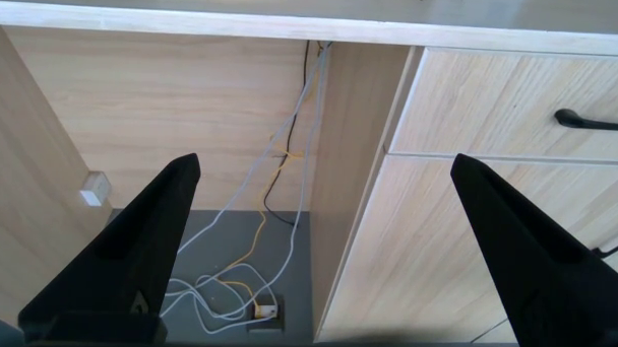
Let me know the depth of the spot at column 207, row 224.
123.6 cm.
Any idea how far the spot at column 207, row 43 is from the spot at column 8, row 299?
78.2 cm.
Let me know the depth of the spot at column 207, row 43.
81.0 cm.
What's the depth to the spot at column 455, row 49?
28.4 cm.
